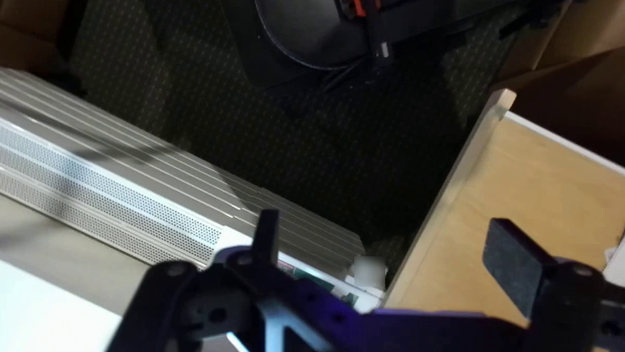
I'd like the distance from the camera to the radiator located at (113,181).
24.9 in

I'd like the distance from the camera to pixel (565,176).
20.8 in

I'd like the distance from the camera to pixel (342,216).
49.6 in

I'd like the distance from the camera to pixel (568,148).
20.5 in

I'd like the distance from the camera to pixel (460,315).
3.8 in

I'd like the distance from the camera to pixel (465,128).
48.0 in

